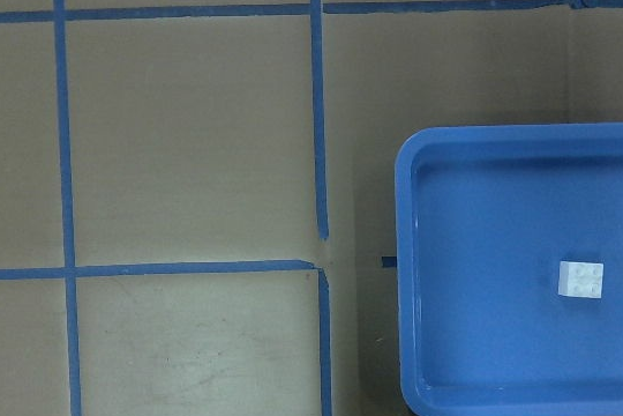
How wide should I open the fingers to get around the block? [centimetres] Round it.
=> 4 centimetres
